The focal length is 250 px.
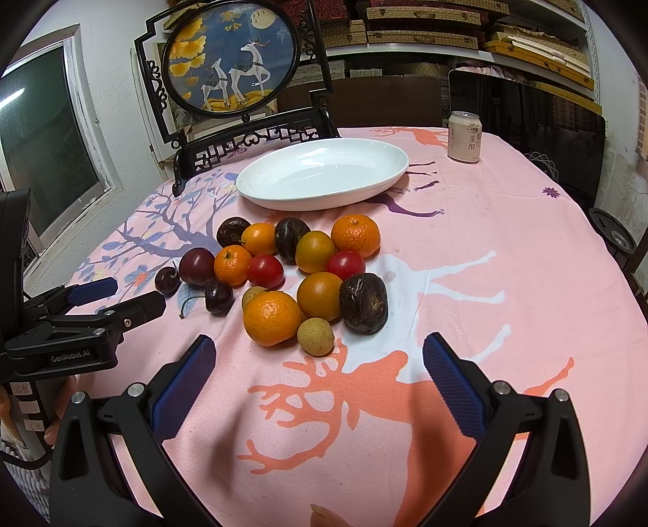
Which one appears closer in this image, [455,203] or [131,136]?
[455,203]

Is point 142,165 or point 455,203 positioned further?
point 142,165

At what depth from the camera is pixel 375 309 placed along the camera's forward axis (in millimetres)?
164

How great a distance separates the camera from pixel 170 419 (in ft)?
0.20

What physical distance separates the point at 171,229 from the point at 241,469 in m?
0.36

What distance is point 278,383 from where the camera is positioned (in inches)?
6.02

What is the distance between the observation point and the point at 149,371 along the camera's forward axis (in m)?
0.17

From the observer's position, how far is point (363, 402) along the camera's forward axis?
134mm

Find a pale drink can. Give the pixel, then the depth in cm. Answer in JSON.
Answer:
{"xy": [464, 137], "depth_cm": 33.8}

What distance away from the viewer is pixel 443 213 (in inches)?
10.28

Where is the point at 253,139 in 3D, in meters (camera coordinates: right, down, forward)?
(-0.154, -0.288, 0.509)

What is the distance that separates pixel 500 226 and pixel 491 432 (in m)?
0.26

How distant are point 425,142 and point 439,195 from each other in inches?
10.23

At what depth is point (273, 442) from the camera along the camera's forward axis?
12.1cm

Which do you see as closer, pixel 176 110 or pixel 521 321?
pixel 521 321

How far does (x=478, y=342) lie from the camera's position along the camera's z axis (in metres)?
0.14

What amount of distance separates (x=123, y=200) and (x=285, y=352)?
1.40 meters

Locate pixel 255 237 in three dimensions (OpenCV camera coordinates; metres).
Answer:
(-0.062, -0.026, 0.233)

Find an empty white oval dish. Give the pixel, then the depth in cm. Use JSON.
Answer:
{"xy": [322, 178], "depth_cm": 37.0}

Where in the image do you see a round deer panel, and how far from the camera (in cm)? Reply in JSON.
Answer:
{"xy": [232, 61], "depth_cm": 37.2}
